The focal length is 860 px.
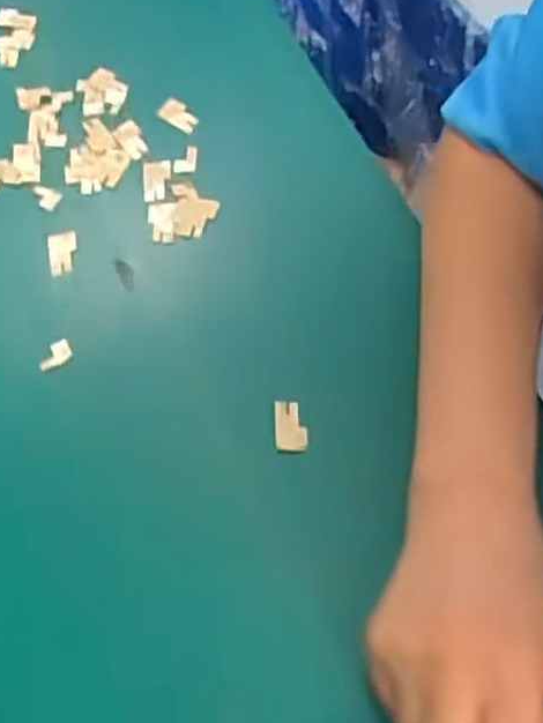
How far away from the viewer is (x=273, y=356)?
495mm

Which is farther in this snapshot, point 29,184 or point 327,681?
point 29,184

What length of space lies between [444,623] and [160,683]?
206 mm

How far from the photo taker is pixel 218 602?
475mm

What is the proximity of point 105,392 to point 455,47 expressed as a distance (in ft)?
1.559

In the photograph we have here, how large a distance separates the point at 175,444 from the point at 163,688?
0.134 meters

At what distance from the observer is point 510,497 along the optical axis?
339 mm

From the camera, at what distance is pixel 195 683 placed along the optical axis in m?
0.455

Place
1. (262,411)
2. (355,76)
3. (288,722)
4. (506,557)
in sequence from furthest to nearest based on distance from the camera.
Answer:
(355,76) → (262,411) → (288,722) → (506,557)

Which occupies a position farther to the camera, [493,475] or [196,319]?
[196,319]

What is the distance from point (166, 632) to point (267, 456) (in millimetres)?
114

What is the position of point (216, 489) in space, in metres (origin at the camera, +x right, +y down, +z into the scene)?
(-0.032, 0.074, 0.491)

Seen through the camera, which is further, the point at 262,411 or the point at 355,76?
the point at 355,76

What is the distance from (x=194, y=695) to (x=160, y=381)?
6.84 inches

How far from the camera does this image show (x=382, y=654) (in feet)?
1.041

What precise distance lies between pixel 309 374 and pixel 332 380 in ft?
0.045

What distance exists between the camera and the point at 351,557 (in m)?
0.489

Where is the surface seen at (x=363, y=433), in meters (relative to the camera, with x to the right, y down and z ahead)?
(0.054, 0.043, 0.499)

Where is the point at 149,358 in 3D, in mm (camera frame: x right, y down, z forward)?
(-69, -1, 487)

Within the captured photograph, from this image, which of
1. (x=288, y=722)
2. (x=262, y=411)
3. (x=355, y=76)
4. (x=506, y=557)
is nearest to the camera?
(x=506, y=557)

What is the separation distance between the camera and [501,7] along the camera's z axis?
79.32 inches

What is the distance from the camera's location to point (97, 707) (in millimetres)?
439

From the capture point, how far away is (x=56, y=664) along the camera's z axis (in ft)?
1.456
